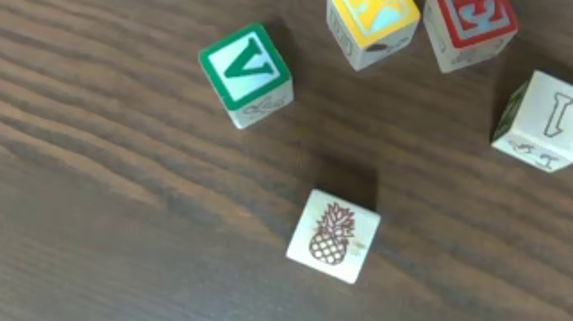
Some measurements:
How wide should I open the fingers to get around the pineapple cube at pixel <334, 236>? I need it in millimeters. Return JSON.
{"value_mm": 29}
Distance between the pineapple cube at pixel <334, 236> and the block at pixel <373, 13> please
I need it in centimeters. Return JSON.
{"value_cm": 9.5}
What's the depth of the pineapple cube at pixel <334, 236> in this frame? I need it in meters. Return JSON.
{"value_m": 0.233}
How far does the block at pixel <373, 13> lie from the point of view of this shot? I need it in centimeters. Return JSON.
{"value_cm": 24.3}
